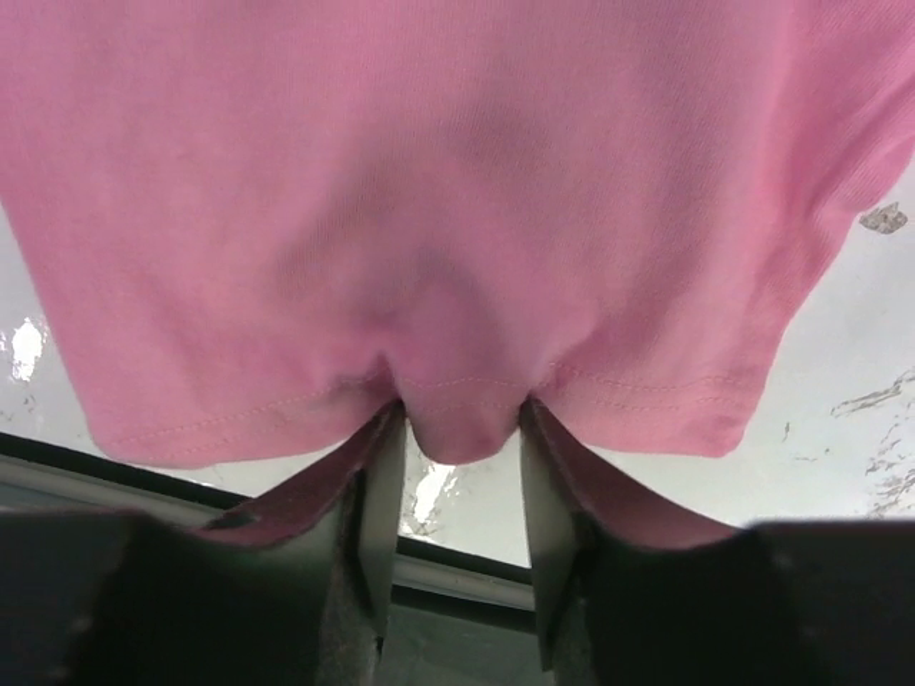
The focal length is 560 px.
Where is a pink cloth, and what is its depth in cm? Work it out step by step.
Pixel: (296, 213)
Edge pixels: (16, 232), (845, 232)
Span in the image = 845 − 16 = 829 px
Physical span ≈ 18.3 cm
Distance from the camera = focal length × physical span ÷ span in the image = 560 × 18.3 ÷ 829 = 12.4 cm
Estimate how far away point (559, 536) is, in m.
0.09
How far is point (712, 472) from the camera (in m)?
0.17
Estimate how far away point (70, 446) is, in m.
0.15
